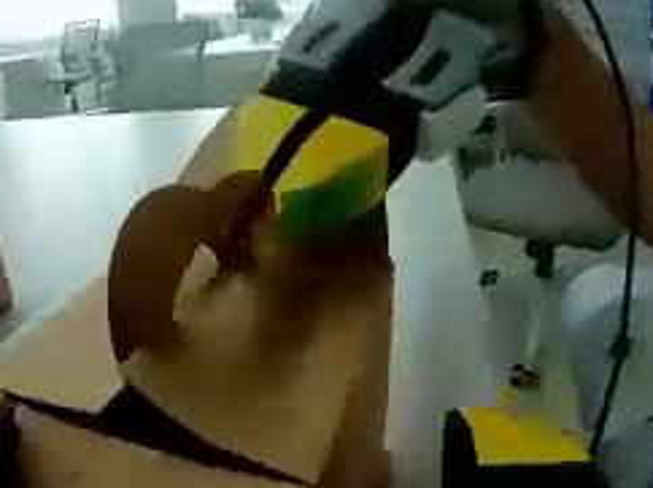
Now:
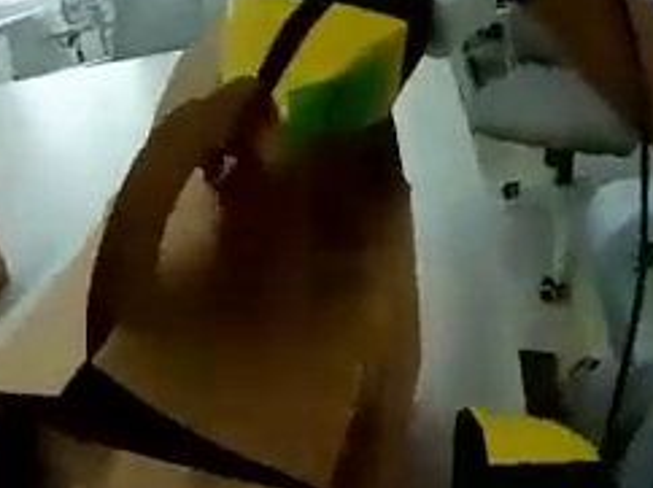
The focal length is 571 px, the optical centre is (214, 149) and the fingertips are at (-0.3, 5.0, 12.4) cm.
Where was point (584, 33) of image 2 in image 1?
[582, 124]
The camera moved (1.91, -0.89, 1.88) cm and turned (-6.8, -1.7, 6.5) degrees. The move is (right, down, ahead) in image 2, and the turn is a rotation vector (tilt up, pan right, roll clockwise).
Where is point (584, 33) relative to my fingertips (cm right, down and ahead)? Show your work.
Match in image 1: (582, 124)
Lens distortion: too large to triangulate
Estimated depth ≈ 23.7 cm
Right of the camera ≈ 18.4 cm
Down from the camera ≈ -5.8 cm
Offset = (right, down, depth) - fingertips = (18.4, -5.8, 23.7) - (-0.3, 5.0, 12.4) = (18.7, -10.8, 11.3) cm
Would closing now pinch that exact spot? no
